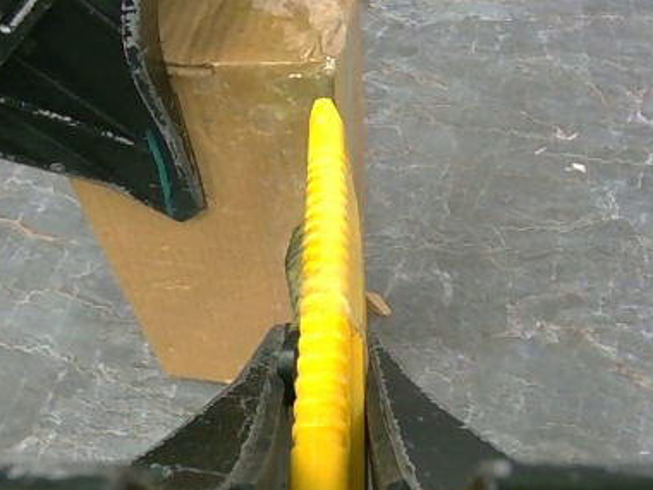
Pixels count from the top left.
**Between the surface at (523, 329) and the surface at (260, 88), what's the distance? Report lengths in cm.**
Roughly 19.9 centimeters.

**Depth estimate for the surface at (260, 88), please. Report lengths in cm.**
Roughly 18.5 centimeters.

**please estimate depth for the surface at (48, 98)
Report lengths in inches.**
Roughly 7.3 inches.

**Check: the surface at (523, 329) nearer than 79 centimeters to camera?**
Yes.

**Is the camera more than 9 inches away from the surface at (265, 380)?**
No.

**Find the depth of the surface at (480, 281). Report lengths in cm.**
Roughly 34.2 centimeters.

